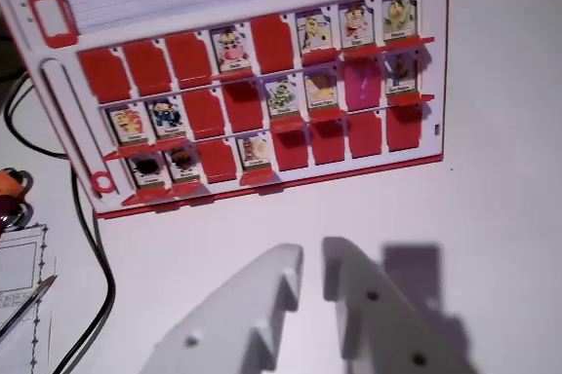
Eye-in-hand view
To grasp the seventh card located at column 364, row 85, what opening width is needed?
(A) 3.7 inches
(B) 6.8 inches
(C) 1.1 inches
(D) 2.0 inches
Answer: C
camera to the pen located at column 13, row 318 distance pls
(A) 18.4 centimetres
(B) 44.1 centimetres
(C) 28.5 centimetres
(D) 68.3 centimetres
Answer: C
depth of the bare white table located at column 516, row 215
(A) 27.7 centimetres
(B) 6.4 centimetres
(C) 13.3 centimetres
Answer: A
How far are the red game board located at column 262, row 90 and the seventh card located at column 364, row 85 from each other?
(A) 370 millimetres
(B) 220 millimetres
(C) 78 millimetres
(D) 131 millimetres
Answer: C
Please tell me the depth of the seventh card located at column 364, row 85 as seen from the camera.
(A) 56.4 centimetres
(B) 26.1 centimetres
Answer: B
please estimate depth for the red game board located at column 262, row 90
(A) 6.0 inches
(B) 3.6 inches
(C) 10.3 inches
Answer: C
